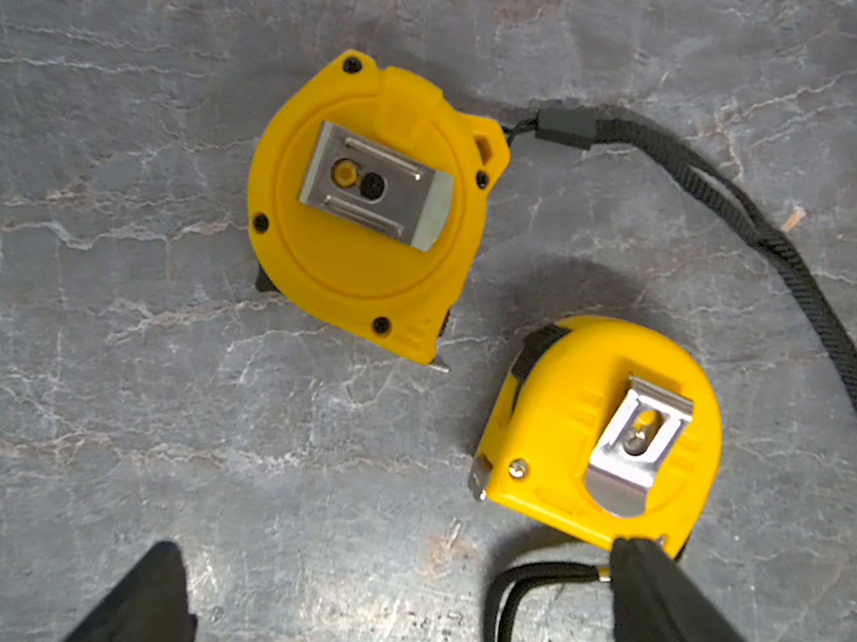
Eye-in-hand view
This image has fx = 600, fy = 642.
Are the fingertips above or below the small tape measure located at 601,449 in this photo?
below
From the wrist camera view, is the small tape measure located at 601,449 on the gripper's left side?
no
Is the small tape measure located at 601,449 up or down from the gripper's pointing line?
down
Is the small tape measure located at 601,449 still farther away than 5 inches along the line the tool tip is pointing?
no
